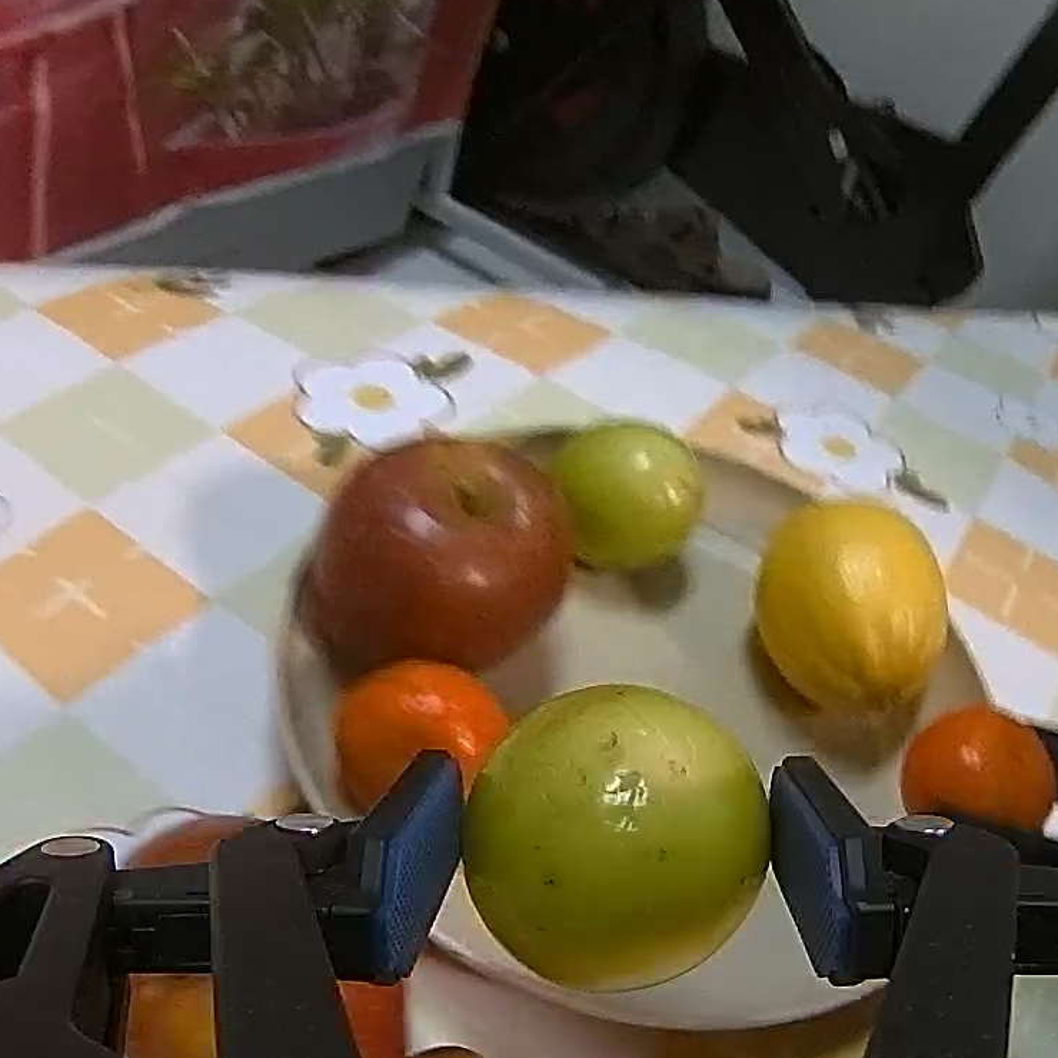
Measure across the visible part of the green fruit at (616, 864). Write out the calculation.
Real size ≈ 4.4 cm
Edges: (616, 684), (616, 991)
Size in the image = 991 - 684 = 307 px
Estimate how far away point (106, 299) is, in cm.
37.9
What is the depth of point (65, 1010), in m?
0.066
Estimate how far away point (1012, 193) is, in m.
1.323
